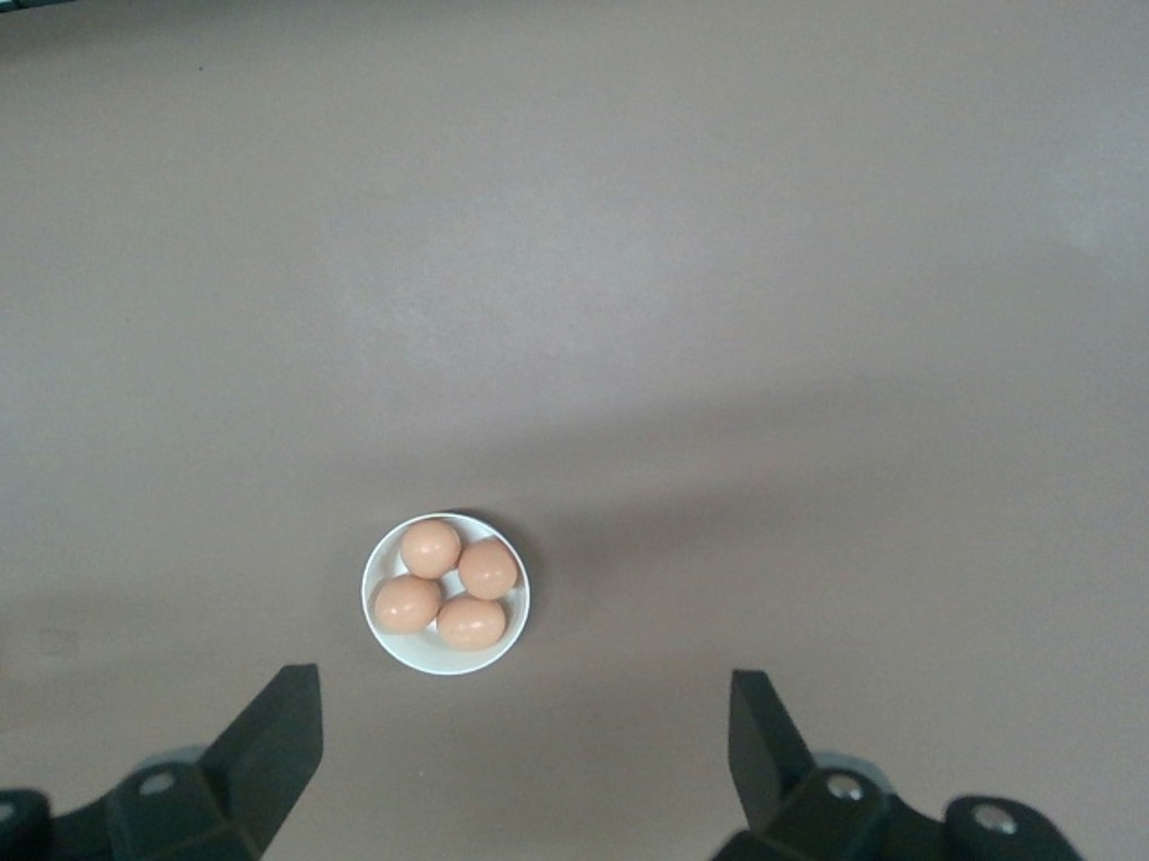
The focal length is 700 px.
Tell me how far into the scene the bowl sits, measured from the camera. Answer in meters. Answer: 0.506 m.
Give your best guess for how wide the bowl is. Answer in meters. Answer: 0.119 m.
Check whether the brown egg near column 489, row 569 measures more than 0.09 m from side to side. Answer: No.
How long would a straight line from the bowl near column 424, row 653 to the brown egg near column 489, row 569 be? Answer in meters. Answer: 0.086 m.
